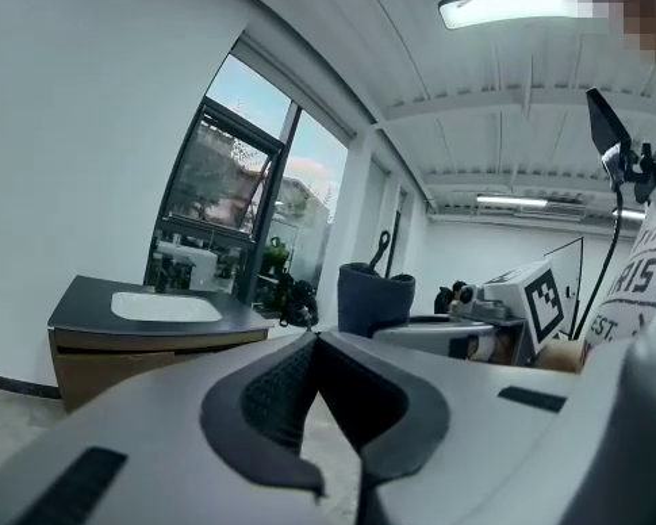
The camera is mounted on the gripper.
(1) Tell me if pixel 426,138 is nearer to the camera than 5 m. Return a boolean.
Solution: true
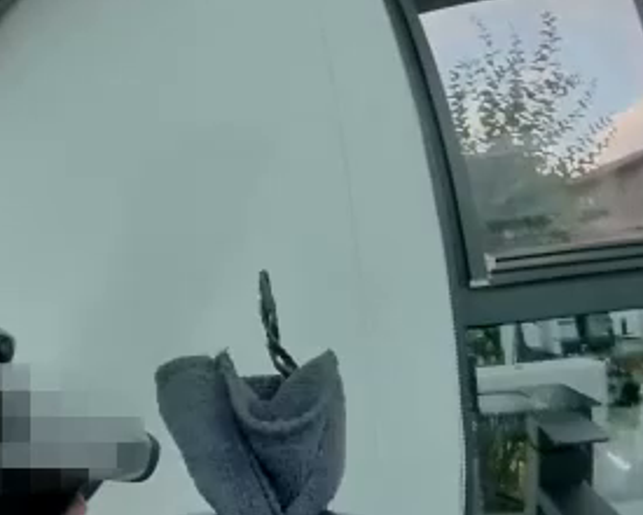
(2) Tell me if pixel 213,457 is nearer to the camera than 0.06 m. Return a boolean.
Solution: false
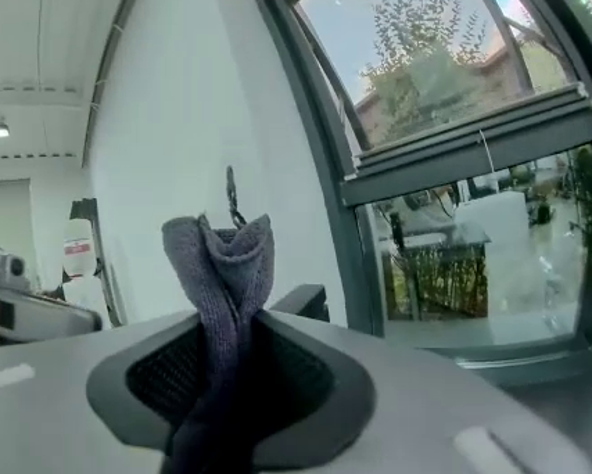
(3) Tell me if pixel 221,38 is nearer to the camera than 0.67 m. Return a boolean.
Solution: true
